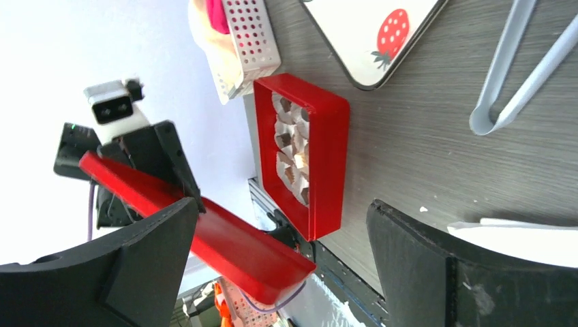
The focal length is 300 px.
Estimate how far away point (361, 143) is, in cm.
41.0
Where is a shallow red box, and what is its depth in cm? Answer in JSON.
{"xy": [315, 221], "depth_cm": 48.8}
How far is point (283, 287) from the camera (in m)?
0.205
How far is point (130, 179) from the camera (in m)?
0.253
